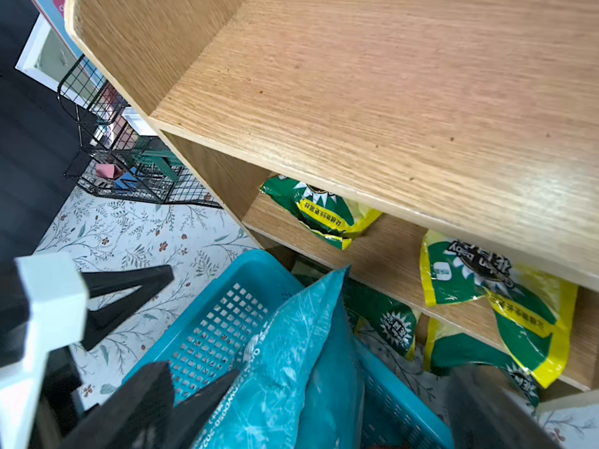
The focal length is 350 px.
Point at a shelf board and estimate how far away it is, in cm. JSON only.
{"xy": [509, 70], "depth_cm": 17.8}
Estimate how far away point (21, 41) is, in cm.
64.3
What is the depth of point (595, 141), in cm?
14.8
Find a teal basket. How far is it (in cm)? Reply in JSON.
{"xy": [235, 304], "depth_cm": 42.3}
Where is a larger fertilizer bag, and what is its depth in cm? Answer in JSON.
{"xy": [277, 441], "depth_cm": 15.7}
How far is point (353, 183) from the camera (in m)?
0.171
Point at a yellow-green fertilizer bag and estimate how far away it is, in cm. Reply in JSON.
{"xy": [336, 218], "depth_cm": 29.5}
